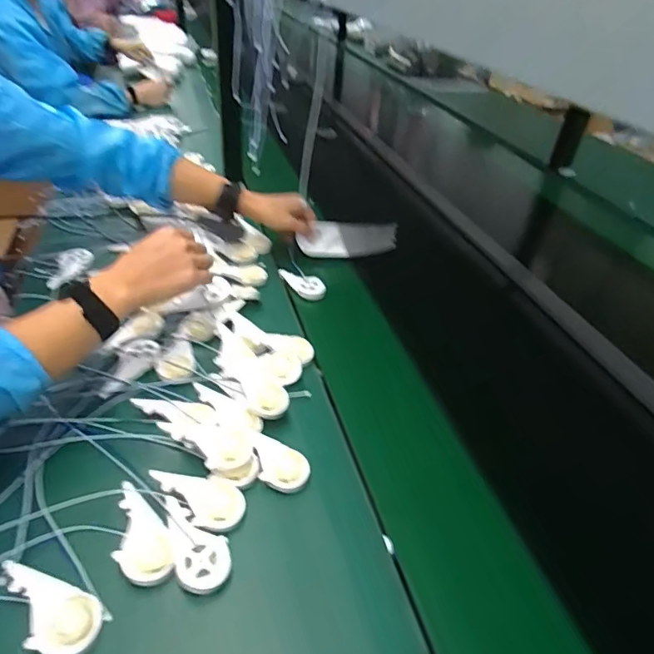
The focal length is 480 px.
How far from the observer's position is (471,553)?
2.328 ft

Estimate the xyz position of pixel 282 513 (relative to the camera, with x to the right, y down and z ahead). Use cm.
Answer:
(-4.3, 18.1, 46.4)

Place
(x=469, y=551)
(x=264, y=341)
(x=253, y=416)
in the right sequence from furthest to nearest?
(x=469, y=551) > (x=264, y=341) > (x=253, y=416)

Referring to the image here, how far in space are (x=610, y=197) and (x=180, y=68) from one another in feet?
5.203

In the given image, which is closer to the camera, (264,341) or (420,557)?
(264,341)

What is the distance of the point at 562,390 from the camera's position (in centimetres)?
74.7

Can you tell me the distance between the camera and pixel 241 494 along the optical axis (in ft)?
1.546

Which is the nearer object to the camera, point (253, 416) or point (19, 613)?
point (19, 613)

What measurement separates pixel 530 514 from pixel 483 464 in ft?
0.309

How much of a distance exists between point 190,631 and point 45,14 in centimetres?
178.6

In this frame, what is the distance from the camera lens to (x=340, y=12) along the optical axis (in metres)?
2.469

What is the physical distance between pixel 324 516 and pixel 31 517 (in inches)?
10.34

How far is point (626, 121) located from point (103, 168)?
8.395 ft

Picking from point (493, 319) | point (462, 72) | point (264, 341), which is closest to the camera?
point (264, 341)

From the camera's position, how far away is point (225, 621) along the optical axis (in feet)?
1.327

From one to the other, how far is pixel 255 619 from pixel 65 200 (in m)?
0.842

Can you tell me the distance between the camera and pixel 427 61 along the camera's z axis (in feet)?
6.951

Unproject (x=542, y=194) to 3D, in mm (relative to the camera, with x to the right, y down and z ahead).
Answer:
(622, -384, 1388)

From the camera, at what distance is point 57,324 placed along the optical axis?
0.469 m

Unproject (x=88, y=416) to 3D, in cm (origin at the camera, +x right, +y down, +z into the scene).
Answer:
(-26.9, 10.1, 54.0)

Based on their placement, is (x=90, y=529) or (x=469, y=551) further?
(x=469, y=551)

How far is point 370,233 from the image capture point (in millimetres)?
856

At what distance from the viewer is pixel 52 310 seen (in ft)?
1.527
